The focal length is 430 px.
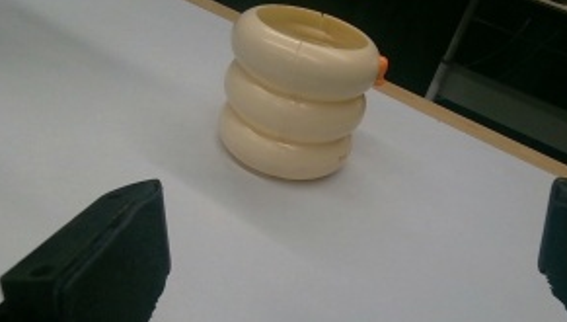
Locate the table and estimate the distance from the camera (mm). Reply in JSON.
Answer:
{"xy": [49, 61], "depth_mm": 373}

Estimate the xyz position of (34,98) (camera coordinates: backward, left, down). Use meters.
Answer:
(-0.324, 0.182, -0.046)

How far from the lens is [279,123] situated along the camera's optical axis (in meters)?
0.275

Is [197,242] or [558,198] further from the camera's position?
[197,242]

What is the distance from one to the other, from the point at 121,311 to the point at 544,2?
1.288m

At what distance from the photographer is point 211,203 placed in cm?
27.0

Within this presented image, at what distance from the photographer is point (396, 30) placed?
1707mm

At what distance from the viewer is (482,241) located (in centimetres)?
30.0

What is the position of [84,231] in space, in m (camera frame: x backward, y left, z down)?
(-0.071, 0.032, 0.011)

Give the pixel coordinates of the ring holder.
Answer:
[297, 86]

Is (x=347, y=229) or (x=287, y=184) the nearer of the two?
(x=347, y=229)

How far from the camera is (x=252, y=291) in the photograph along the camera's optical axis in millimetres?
222

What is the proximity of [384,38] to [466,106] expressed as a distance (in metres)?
0.451

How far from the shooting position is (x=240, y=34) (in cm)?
27.0

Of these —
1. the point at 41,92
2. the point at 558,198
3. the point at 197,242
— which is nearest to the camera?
the point at 558,198

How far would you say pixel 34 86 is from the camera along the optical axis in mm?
337

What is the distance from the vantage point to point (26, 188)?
0.249m

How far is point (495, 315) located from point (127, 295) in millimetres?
239
